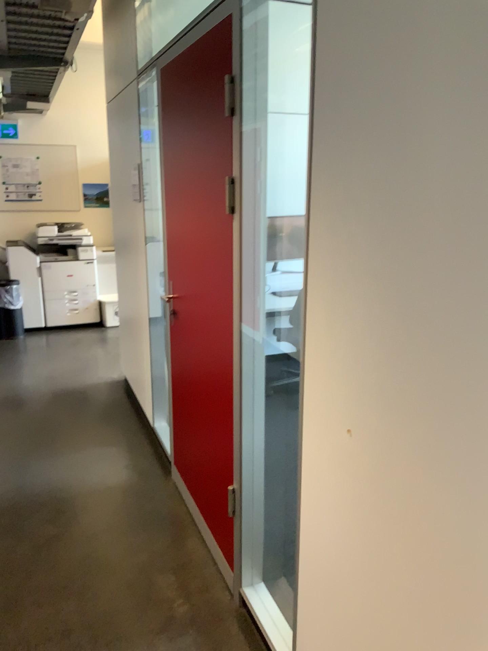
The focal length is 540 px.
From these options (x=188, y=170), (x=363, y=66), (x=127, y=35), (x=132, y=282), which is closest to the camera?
(x=363, y=66)

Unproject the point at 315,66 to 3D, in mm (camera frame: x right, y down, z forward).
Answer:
(166, -580, 1249)

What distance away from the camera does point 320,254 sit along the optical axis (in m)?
1.30

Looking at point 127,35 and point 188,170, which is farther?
point 127,35

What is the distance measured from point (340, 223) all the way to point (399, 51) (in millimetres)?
359

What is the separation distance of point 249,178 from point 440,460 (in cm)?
109

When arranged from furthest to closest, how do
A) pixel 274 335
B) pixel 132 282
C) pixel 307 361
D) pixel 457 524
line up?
1. pixel 132 282
2. pixel 274 335
3. pixel 307 361
4. pixel 457 524

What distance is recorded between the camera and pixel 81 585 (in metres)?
2.20

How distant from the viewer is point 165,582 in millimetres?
2223

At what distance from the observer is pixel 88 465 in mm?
3105

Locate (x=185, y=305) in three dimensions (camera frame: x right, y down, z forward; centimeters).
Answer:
(-26, -6, 250)

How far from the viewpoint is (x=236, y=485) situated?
2027 mm

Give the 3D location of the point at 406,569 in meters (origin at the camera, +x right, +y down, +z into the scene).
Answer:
(0.33, 0.50, 1.08)

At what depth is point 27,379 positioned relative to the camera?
4.40 m

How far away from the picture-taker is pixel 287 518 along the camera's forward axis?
2.65 metres

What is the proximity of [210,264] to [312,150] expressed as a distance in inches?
33.7

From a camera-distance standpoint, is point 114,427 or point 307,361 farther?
point 114,427

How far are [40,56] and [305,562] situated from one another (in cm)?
318

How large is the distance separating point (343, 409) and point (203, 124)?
1326mm

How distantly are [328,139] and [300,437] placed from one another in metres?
0.77

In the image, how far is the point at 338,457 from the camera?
131 cm

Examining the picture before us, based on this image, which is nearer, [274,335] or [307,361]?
[307,361]

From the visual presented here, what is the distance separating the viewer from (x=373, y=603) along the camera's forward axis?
1.21 meters
